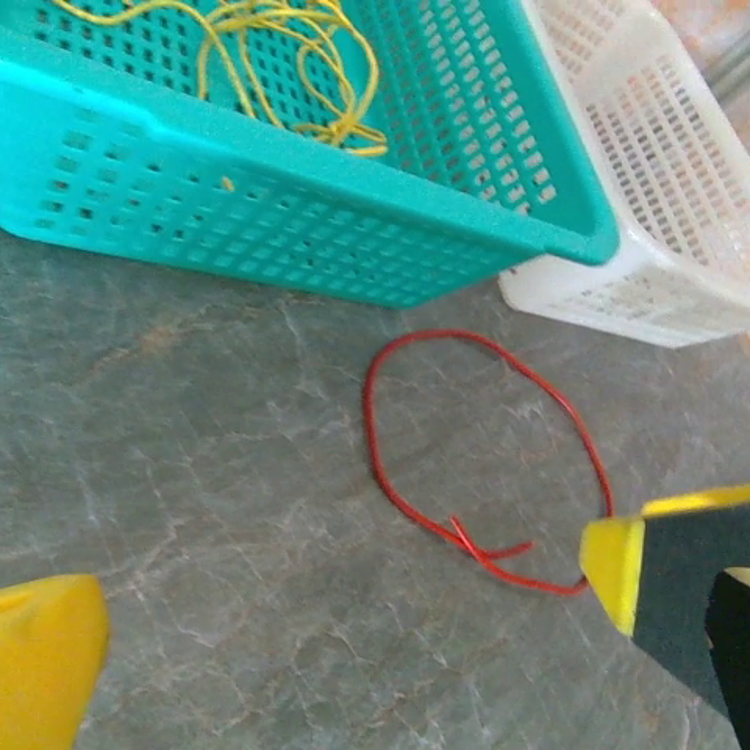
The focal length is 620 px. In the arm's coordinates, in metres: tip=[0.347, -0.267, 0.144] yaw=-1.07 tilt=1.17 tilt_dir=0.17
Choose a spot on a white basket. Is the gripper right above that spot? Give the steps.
White basket: at (678, 277)
Spot straight below the gripper: (142, 697)
Error right in the picture ≈ 0.184 m
Error up in the picture ≈ 0.186 m
Picture right, in the arm's axes = (cos(yaw), sin(yaw)) = (cos(-1.07), sin(-1.07)) = (0.480, -0.877)
Picture up, in the arm's axes = (-sin(yaw), cos(yaw)) = (0.877, 0.480)
Move = error right * picture right + error up * picture up = 0.184 * (0.480, -0.877) + 0.186 * (0.877, 0.480) = (0.251, -0.072) m
New position = tip + move = (0.347, -0.267) + (0.251, -0.072) = (0.598, -0.339) m
Length of the move = sqrt(0.251^2 + (-0.072)^2) = 0.261 m
Lined up (within 0.02 m)? 0.261 >= 0.02, so no
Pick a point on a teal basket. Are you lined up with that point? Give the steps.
Teal basket: at (96, 152)
Spot straight below the gripper: (142, 697)
Error right in the picture ≈ -0.064 m
Error up in the picture ≈ 0.121 m
Picture right, in the arm's axes = (cos(yaw), sin(yaw)) = (cos(-1.07), sin(-1.07)) = (0.480, -0.877)
Picture up, in the arm's axes = (-sin(yaw), cos(yaw)) = (0.877, 0.480)
Move = error right * picture right + error up * picture up = -0.064 * (0.480, -0.877) + 0.121 * (0.877, 0.480) = (0.075, 0.114) m
New position = tip + move = (0.347, -0.267) + (0.075, 0.114) = (0.422, -0.153) m
Length of the move = sqrt(0.075^2 + 0.114^2) = 0.136 m
Lined up (within 0.02 m)? 0.136 >= 0.02, so no
